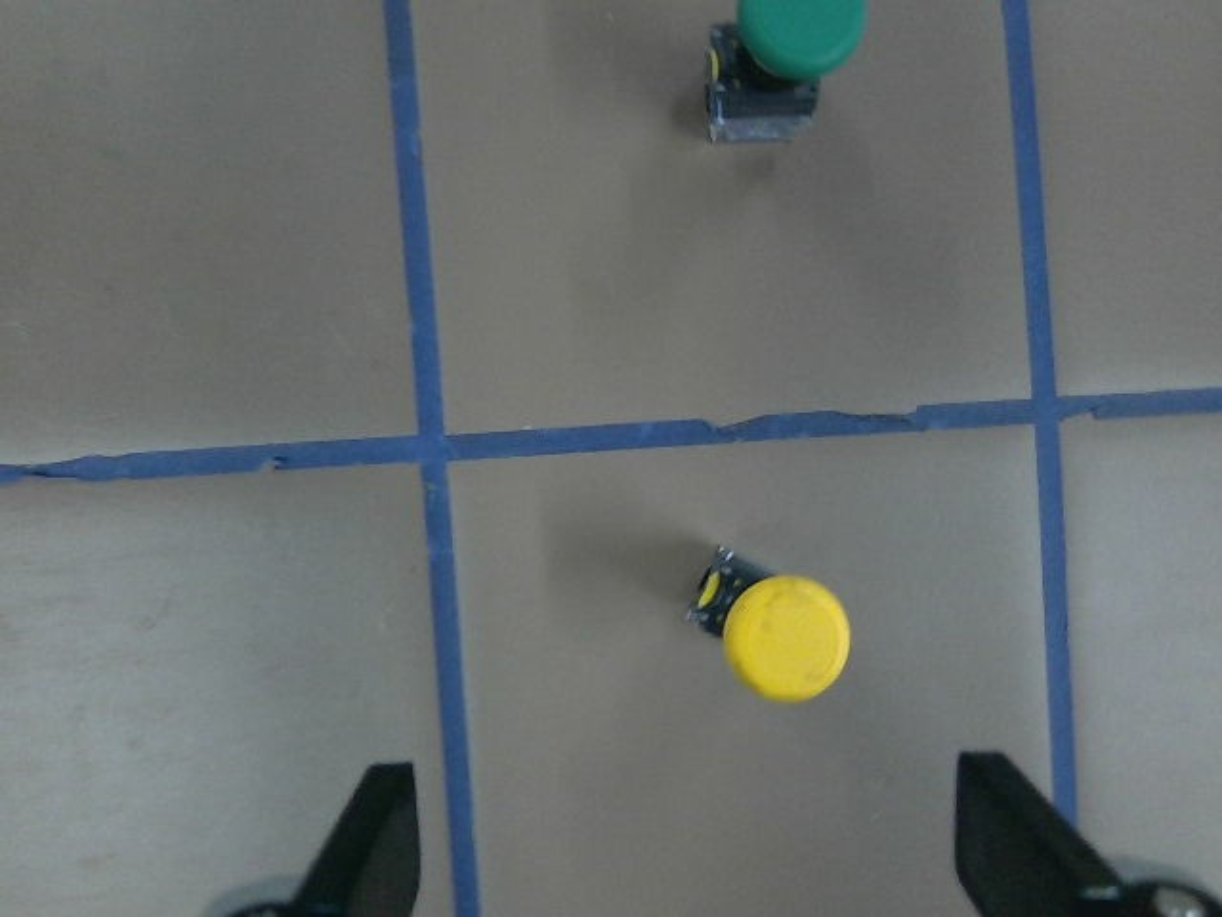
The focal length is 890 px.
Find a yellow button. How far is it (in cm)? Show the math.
Location: (787, 625)
Opposite edges: (786, 577), (786, 702)
Apparent size = 702 − 577 = 125 px
Physical size ≈ 3.8 cm
Depth = focal length × physical size ÷ apparent size = 890 × 3.8 ÷ 125 = 27.1 cm
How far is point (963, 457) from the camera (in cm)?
34.5
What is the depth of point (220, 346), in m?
0.33
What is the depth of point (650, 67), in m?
0.33
